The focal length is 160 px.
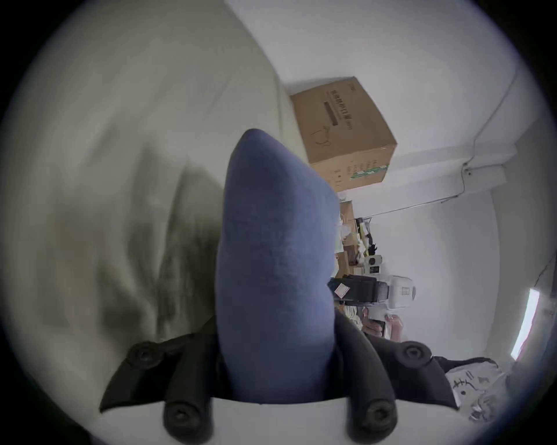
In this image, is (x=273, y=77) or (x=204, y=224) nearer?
(x=204, y=224)

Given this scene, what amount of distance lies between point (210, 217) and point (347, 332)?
0.126 metres

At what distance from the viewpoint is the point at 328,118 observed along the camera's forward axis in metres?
0.792

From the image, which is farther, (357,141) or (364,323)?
(357,141)

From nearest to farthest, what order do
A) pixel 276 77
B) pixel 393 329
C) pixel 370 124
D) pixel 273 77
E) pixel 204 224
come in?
pixel 204 224 → pixel 393 329 → pixel 273 77 → pixel 276 77 → pixel 370 124

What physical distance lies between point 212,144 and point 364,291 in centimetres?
29.5

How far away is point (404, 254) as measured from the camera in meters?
2.496

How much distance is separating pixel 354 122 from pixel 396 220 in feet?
8.887

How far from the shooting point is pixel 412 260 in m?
2.406

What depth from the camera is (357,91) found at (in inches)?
28.83

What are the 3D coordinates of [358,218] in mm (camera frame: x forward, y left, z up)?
(2689, -1396, 83)

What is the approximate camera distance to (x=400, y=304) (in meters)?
0.223

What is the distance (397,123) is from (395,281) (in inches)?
66.91

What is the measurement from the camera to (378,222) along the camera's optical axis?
2.825 meters

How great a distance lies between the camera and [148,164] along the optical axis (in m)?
0.082

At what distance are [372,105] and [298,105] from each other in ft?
1.535

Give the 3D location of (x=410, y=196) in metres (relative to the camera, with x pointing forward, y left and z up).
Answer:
(2.455, -2.492, 0.502)

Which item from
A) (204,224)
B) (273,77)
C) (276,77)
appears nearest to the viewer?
(204,224)

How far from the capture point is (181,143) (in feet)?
0.359

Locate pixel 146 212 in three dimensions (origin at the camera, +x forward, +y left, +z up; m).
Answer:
(0.079, 0.080, 0.007)

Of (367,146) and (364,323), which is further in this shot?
(367,146)

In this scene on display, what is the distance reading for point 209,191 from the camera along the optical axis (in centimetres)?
13.5

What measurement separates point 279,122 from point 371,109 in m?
0.691
